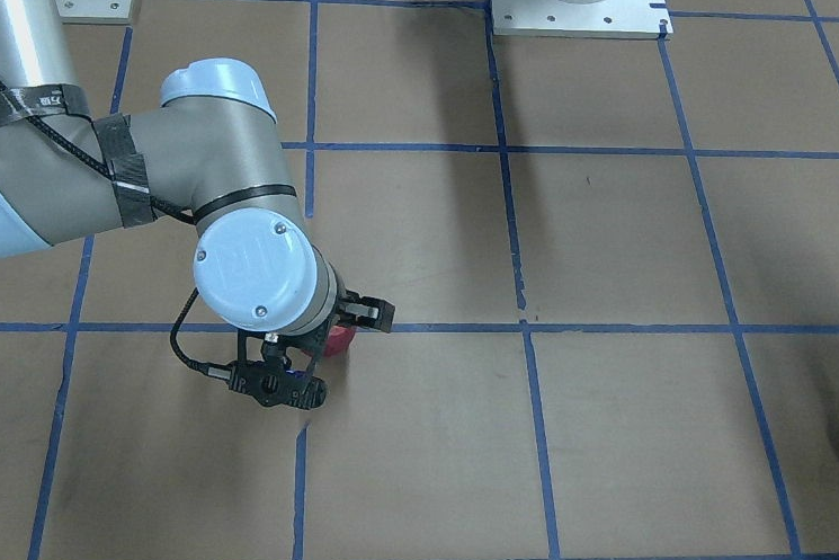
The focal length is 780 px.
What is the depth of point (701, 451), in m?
0.805
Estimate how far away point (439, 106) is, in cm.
100.8
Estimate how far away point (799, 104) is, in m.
1.039
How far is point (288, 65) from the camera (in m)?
1.031
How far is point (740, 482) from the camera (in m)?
0.794
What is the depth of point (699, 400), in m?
0.833
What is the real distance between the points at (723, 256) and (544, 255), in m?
0.211
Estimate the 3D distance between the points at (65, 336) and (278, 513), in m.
0.294
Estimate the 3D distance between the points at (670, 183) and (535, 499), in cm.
42.9
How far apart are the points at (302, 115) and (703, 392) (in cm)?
56.3
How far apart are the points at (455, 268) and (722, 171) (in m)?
0.371
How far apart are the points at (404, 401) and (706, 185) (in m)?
0.468
